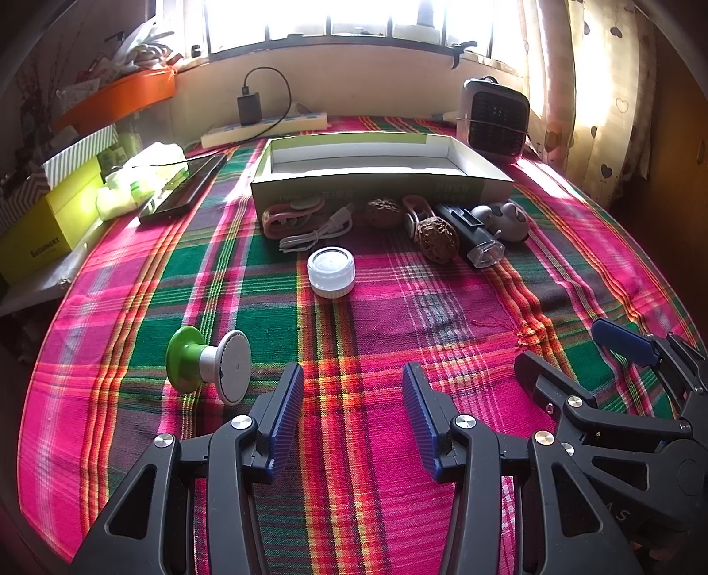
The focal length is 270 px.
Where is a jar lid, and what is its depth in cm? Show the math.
Pixel: (330, 266)
Endpoints: (308, 272), (354, 272)
Span in the image = 354 - 308 = 46 px
Physical span ≈ 2.6 cm
Distance = focal length × physical span / span in the image = 270 × 2.6 / 46 = 15.3 cm
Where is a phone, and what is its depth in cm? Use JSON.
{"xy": [182, 190], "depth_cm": 26.2}
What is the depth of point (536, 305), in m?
0.154
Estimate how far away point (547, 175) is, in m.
0.358
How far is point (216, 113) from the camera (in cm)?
46.4
